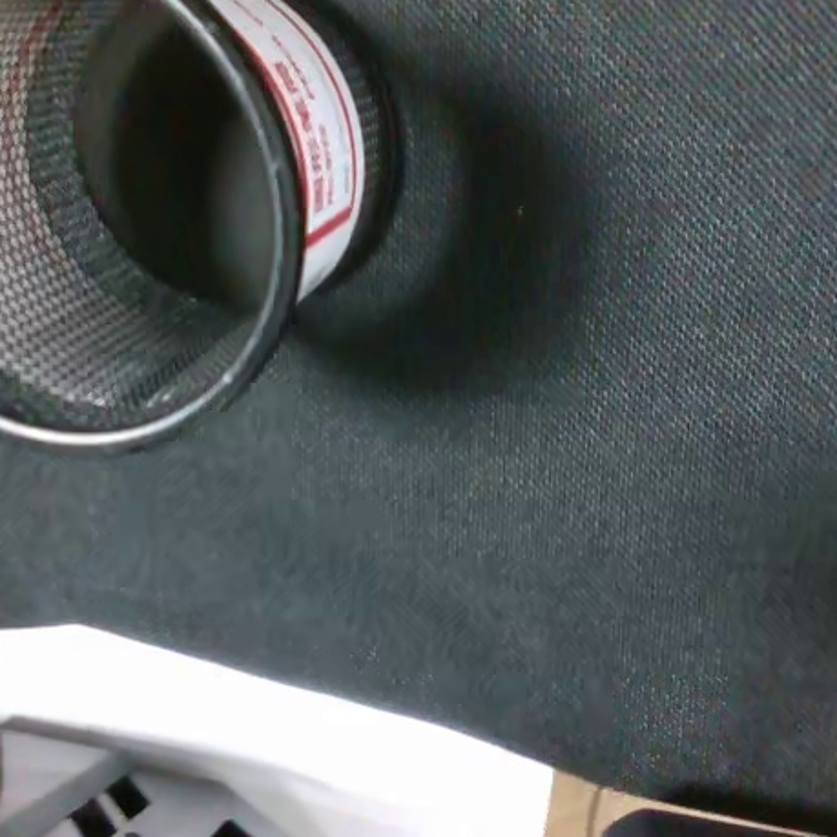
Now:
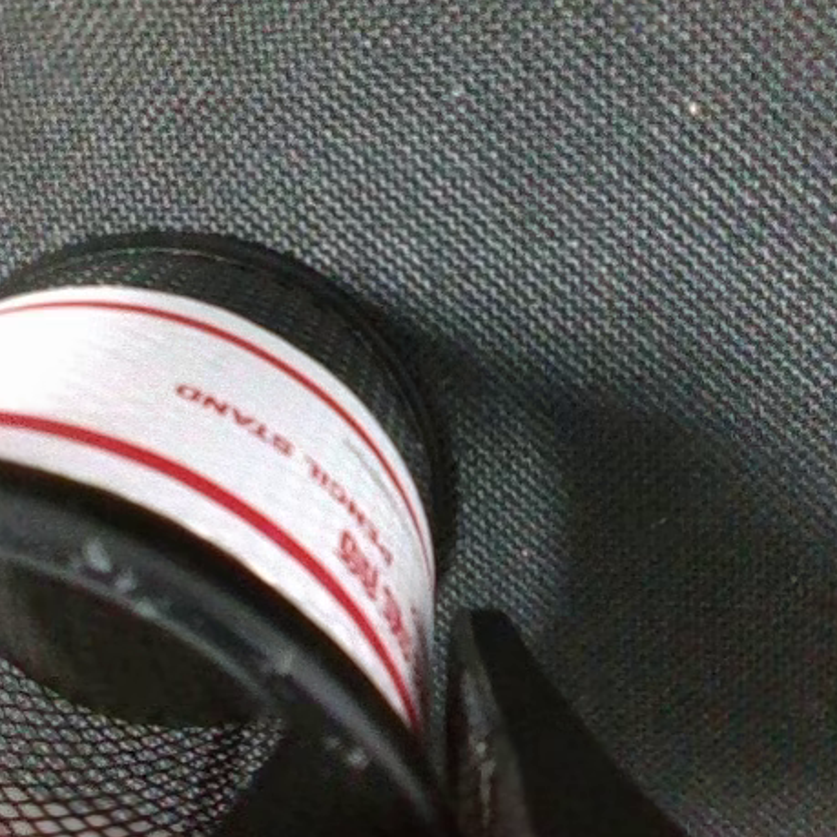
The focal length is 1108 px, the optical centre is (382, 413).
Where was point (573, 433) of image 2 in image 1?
[563, 135]
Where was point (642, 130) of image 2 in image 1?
out of view
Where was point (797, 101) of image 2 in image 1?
out of view
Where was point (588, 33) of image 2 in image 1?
out of view
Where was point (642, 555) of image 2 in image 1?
[599, 224]
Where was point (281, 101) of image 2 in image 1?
out of view
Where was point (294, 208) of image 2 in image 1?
out of view
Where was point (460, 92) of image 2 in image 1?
out of view
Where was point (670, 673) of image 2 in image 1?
[608, 310]
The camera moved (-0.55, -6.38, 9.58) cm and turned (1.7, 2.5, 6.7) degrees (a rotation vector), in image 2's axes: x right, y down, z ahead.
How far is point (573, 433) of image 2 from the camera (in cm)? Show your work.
Match in image 1: (563, 135)
Lens distortion: small
With the camera's turn undone = (563, 135) rotated by (-1.7, -2.5, -6.7) degrees = (481, 155)
Disparity in y = 155 − 433 = -278 px
Pixels from centre = 155 − 413 = -258 px
Depth = (focal length × move down − pixels from centre × move ahead) / disparity = (1108 × (-6.38) − (-258) × 9.58) / (-278) = (-7069.04 − (-2471.64)) / (-278) = -4597.4 / (-278) = 16.5 cm
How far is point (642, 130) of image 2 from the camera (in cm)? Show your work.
Match in image 1: out of view, so can't triangulate
Depth by eye ≈ 15.3 cm
